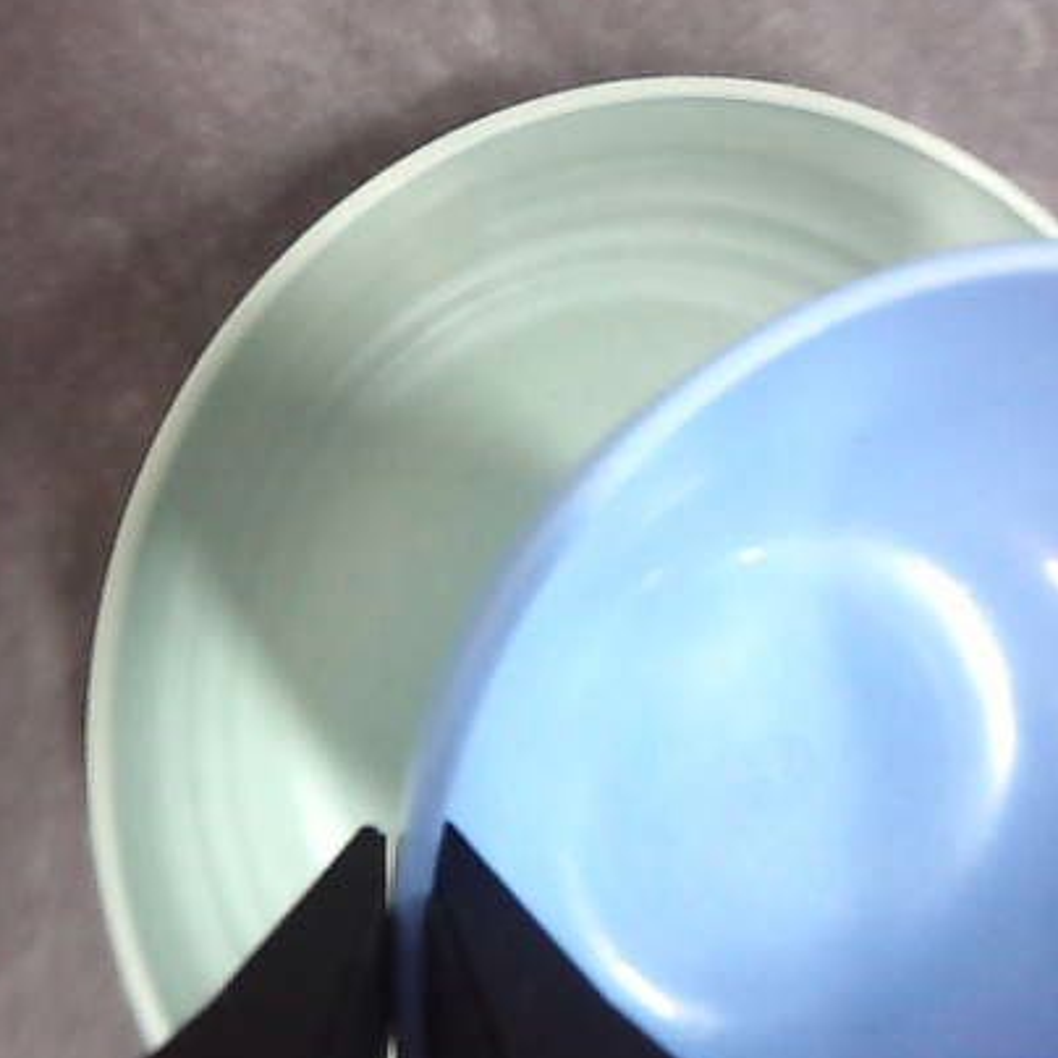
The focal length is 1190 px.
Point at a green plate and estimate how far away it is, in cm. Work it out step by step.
Pixel: (446, 344)
Edge pixels: (89, 765), (833, 99)
Apparent size = sqrt((833 - 89)^2 + (765 - 99)^2) = 999 px
Real size ≈ 15.4 cm
Depth = focal length * real size / apparent size = 1190 * 15.4 / 999 = 18.3 cm
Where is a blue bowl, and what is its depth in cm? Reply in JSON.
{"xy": [828, 724], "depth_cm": 16.8}
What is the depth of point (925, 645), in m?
0.167
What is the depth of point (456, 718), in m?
0.111
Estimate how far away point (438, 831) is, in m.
0.108
